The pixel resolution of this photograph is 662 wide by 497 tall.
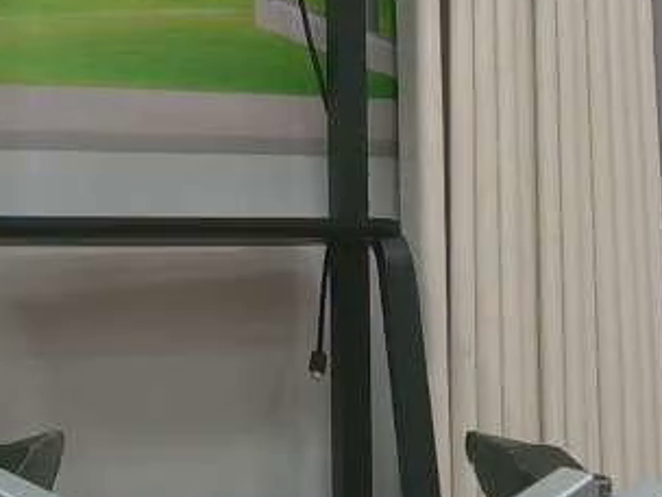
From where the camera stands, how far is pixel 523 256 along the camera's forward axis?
1.16 meters

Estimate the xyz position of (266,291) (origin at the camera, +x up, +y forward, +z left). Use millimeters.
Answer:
(-59, 1177, 91)

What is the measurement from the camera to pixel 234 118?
116.0cm

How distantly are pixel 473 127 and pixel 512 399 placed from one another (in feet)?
1.18

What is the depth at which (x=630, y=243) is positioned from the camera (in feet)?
3.98

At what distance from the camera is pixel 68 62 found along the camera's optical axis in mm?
1074

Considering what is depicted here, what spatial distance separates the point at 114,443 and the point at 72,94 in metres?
0.46

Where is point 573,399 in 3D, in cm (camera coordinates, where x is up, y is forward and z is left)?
(-20.3, 118.0, -32.0)

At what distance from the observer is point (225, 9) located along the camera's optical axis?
1.16m

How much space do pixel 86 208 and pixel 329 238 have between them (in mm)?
357

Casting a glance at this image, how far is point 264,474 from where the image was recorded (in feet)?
3.85

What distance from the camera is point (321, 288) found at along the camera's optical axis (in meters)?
1.21

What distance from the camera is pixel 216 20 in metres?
1.15

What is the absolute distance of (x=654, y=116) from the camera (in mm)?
1234

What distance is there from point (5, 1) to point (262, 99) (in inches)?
14.26

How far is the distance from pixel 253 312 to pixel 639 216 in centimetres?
54.3

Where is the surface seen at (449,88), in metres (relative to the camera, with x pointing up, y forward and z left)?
(0.208, 1.135, -0.151)

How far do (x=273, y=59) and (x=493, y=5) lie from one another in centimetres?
29.9
